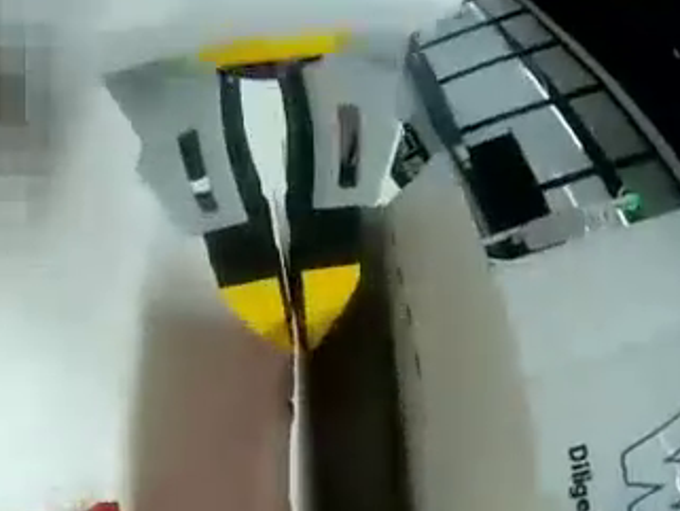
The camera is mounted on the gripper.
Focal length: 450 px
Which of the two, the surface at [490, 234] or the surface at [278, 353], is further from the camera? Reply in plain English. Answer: Of the surface at [490, 234] and the surface at [278, 353], the one sitting further away is the surface at [490, 234].
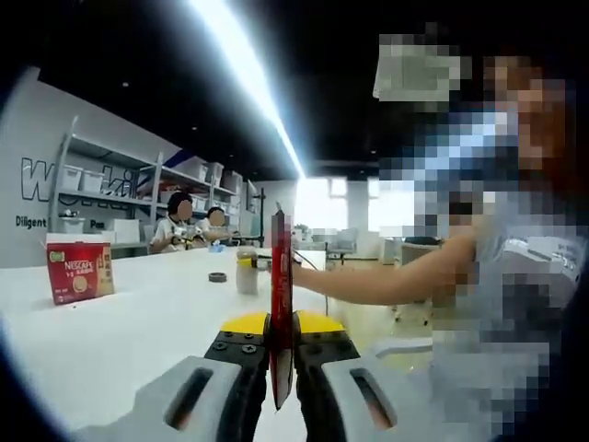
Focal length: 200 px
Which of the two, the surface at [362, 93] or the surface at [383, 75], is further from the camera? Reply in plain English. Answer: Of the surface at [362, 93] and the surface at [383, 75], the one sitting further away is the surface at [362, 93].
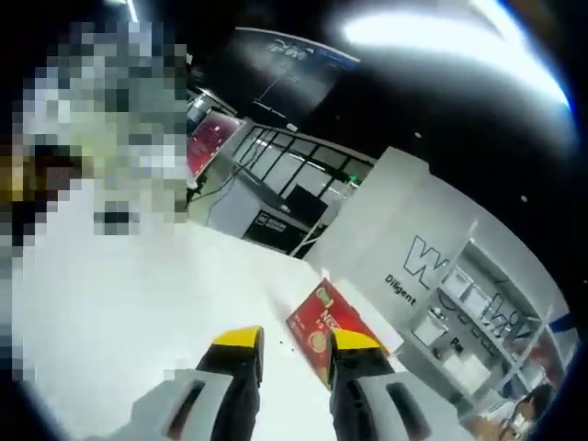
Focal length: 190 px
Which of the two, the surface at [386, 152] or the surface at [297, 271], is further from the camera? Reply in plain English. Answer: Of the surface at [386, 152] and the surface at [297, 271], the one sitting further away is the surface at [386, 152].
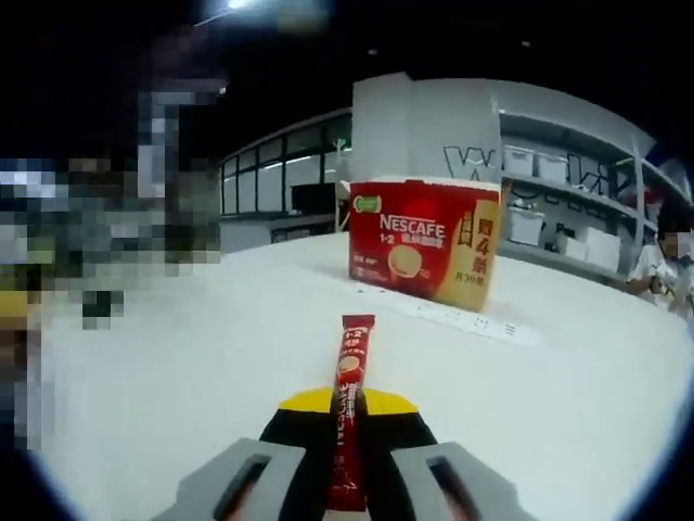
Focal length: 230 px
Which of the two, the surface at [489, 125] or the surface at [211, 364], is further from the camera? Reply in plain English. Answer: Of the surface at [489, 125] and the surface at [211, 364], the one sitting further away is the surface at [489, 125].
